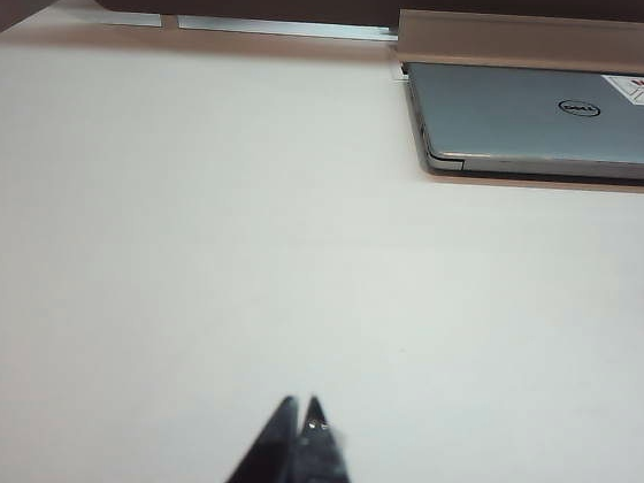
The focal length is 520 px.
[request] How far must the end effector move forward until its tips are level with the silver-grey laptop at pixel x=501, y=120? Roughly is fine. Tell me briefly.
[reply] Close to 41 cm.
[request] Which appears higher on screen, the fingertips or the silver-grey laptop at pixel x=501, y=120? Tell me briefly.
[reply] The silver-grey laptop at pixel x=501, y=120 is higher in the picture.
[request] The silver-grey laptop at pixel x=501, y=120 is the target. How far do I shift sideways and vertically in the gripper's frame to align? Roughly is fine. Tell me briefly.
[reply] It's 15 cm right and 9 cm down.
